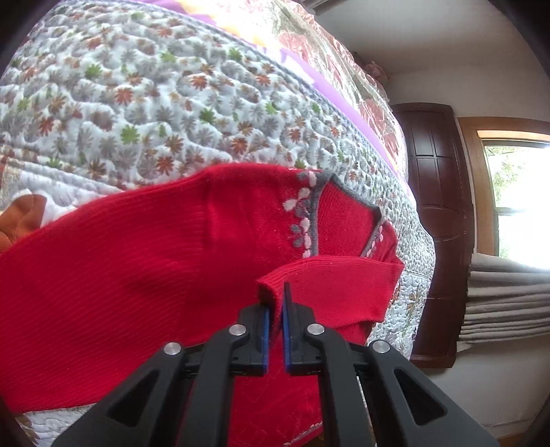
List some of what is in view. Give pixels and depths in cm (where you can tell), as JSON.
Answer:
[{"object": "bright window", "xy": [516, 203]}, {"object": "dark wooden door", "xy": [437, 220], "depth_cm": 100.3}]

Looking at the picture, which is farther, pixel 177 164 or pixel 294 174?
pixel 294 174

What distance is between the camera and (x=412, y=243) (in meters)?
0.570

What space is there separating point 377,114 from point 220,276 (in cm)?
114.2

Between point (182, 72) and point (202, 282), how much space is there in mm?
172

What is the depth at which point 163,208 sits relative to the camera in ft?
0.443

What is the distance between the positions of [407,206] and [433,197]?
0.949 m

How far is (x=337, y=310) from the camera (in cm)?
19.2

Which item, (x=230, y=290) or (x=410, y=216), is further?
(x=410, y=216)

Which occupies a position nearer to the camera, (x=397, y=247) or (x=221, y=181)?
(x=221, y=181)

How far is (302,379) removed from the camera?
0.809ft

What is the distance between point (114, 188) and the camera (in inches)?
4.41

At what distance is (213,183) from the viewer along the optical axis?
15.6 cm

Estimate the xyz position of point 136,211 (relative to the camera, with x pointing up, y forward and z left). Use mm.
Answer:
(15, 121, 94)

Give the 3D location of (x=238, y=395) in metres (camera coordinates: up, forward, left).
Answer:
(-0.185, 0.186, 0.042)

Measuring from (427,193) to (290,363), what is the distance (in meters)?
1.406

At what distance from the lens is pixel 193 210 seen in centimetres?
15.0

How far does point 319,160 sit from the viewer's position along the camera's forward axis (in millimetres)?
217
